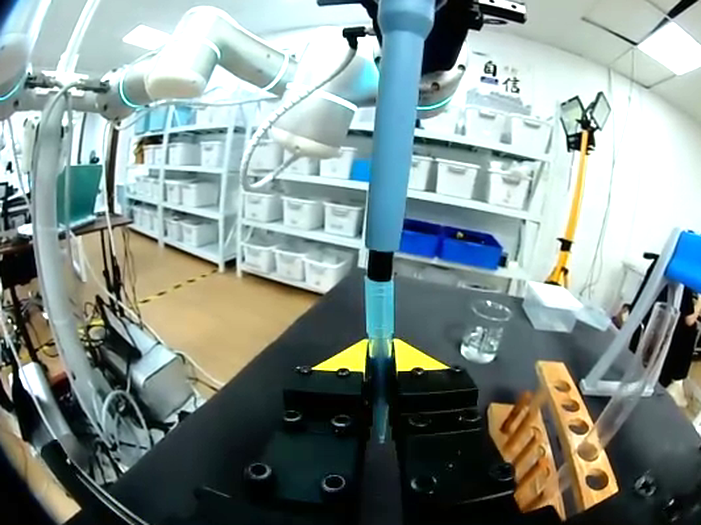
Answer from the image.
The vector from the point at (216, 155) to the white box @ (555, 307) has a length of 264.7 cm.
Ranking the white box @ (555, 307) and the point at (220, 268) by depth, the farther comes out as the point at (220, 268).
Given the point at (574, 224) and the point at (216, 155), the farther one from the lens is the point at (216, 155).
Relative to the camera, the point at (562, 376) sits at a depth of 20.3 cm.
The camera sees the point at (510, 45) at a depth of 159.4 cm.
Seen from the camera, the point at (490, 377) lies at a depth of 33.6 cm.
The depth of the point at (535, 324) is 47.8 cm.
